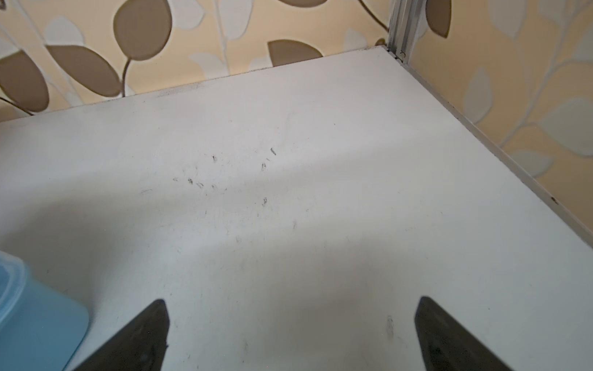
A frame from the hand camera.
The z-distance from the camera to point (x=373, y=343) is 17cm.
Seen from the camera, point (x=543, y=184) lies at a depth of 27cm.
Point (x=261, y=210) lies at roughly 24cm from the camera.
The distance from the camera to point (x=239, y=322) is 18cm.
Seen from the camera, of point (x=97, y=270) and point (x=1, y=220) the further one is point (x=1, y=220).
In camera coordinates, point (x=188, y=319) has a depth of 18cm.
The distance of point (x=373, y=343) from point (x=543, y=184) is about 25cm.
